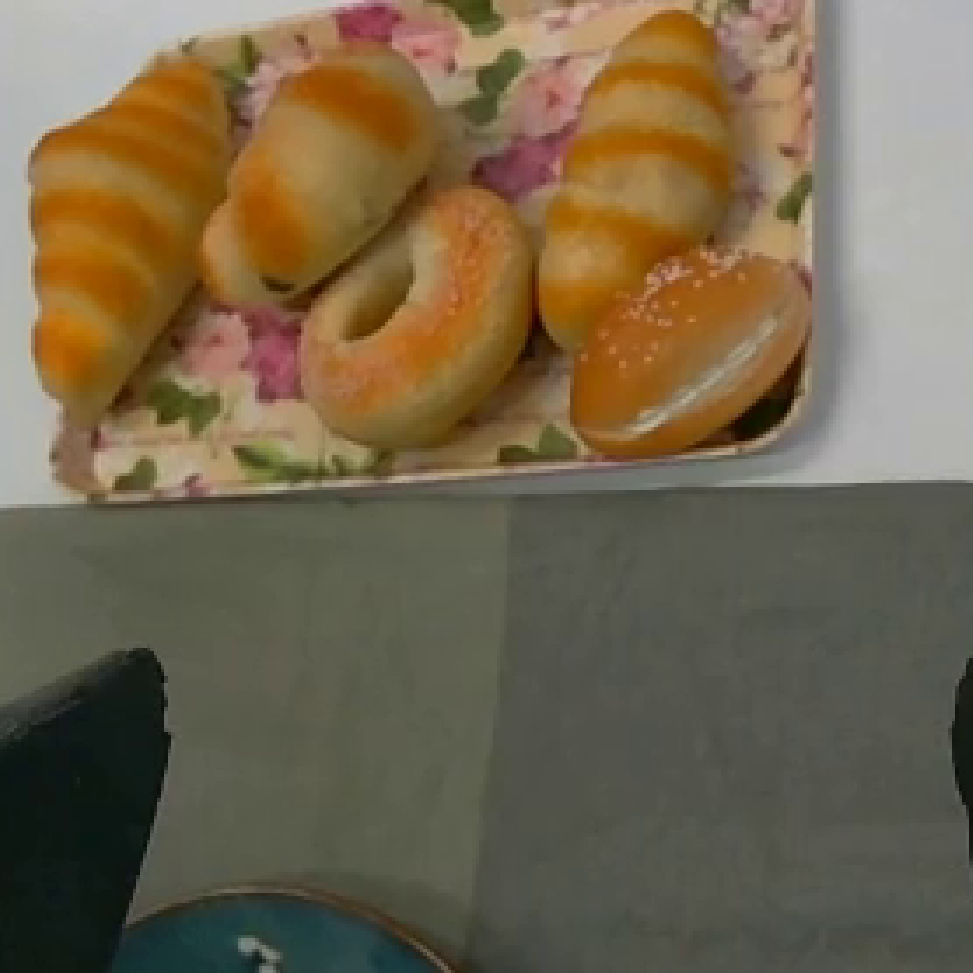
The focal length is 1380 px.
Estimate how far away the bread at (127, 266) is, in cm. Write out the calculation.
Real span ~ 11.9 cm
Edge pixels: (127, 85), (127, 379)
Span in pixels = 379 - 85 = 294 px
Distance from the camera = focal length * real span / span in pixels = 1380 * 11.9 / 294 = 55.9 cm
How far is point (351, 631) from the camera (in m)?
0.47
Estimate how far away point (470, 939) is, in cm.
41.9
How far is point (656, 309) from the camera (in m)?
0.42
